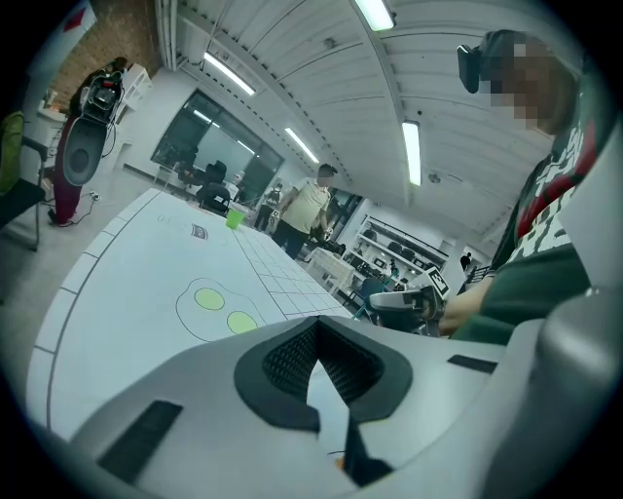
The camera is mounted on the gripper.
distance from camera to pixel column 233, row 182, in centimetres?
Looks like 368.7 centimetres.
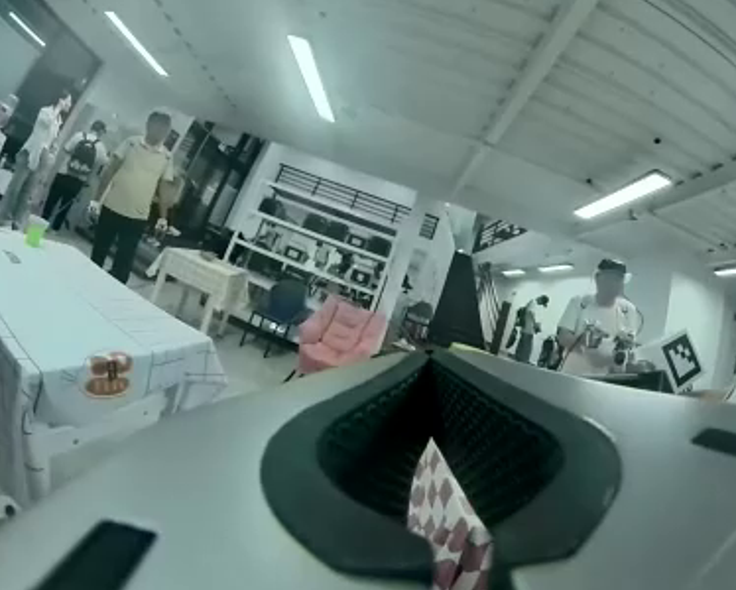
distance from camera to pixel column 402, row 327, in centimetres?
Looks like 549.2 centimetres.
